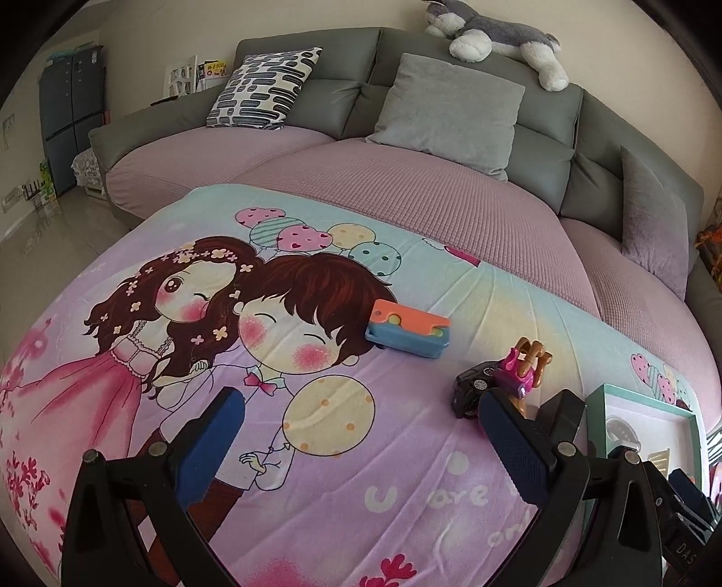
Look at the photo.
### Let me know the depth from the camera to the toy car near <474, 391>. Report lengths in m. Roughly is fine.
0.18 m

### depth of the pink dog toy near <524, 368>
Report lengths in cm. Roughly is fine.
16 cm

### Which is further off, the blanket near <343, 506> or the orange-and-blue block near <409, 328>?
the orange-and-blue block

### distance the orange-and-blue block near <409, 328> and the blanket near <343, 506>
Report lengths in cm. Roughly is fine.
14 cm

